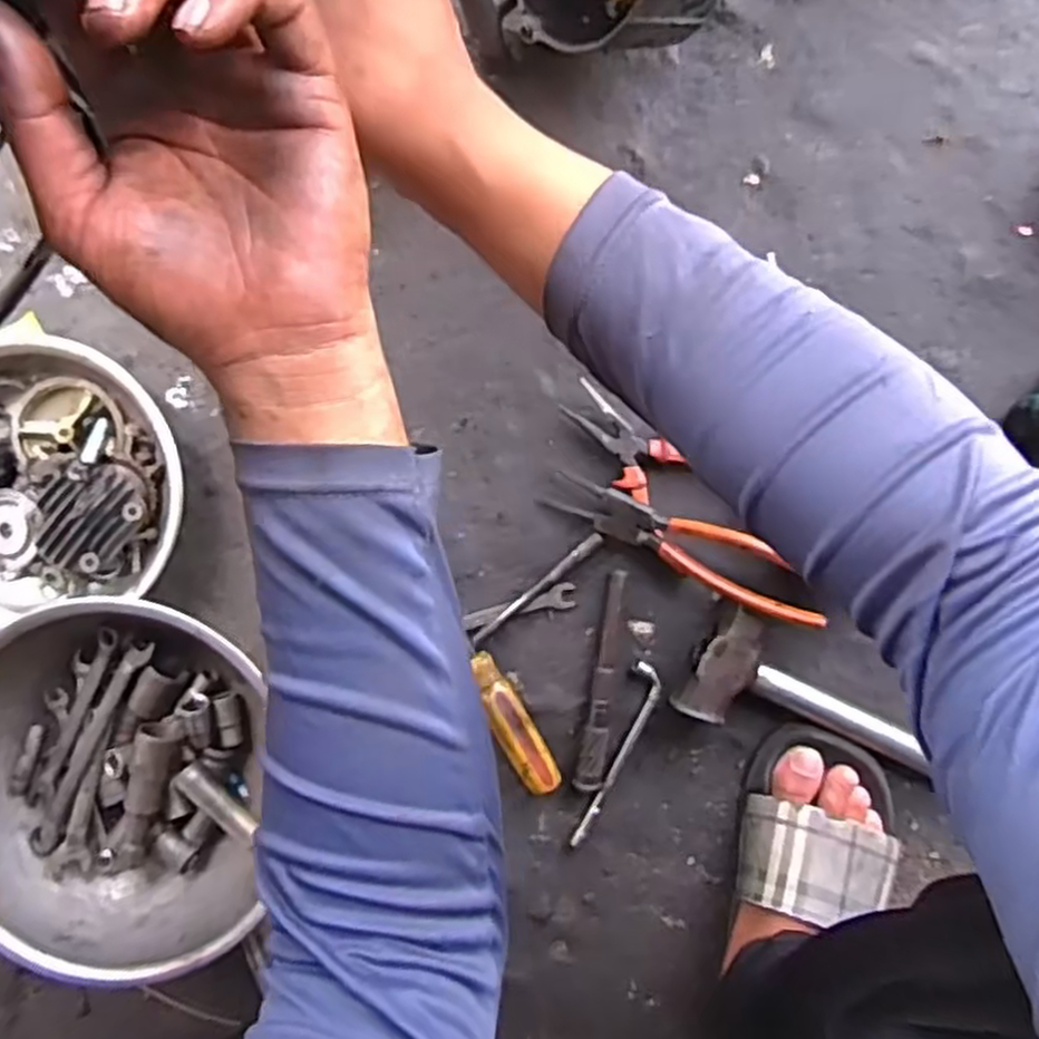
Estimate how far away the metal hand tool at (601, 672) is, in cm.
62.4
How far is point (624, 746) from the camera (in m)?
0.625
